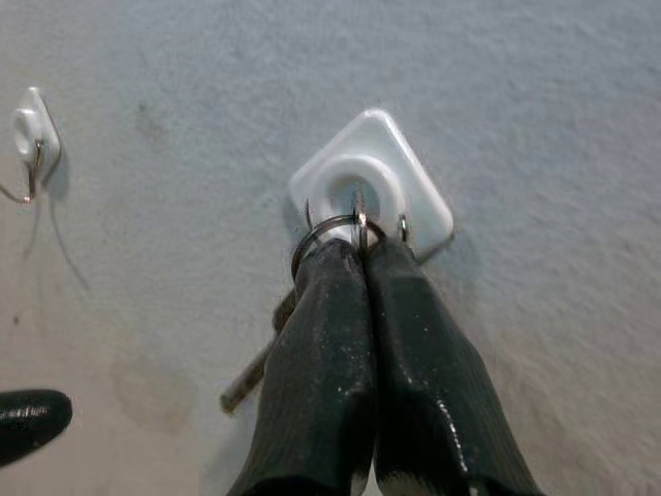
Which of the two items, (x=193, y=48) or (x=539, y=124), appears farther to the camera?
(x=193, y=48)

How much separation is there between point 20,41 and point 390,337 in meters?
0.286

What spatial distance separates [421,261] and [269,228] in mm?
59

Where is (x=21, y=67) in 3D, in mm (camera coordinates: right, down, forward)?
(-180, -103, 243)

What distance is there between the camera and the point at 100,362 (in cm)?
25.4

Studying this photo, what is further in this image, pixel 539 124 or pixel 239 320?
pixel 239 320

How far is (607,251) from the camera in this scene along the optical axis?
0.094 metres

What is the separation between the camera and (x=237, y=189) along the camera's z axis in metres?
0.158

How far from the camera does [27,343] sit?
32.1 cm

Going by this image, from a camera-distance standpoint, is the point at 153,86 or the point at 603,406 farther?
the point at 153,86

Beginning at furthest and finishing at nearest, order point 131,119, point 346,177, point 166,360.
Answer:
point 166,360, point 131,119, point 346,177

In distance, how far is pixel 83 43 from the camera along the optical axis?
0.201m

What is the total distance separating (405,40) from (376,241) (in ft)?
0.178

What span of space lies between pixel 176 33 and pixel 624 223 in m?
0.163

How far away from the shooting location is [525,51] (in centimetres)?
9.5

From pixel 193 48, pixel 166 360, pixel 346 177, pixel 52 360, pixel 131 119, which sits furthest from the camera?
pixel 52 360

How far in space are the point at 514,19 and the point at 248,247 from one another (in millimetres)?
112

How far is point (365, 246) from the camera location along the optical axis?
0.114m

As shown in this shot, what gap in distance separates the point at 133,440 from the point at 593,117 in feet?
0.910

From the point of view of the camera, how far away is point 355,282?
0.277 feet

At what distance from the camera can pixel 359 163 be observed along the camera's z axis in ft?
0.387

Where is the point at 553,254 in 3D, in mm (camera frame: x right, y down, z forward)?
(55, 3, 101)

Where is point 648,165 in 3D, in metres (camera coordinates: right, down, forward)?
(0.067, -0.016, 0.087)
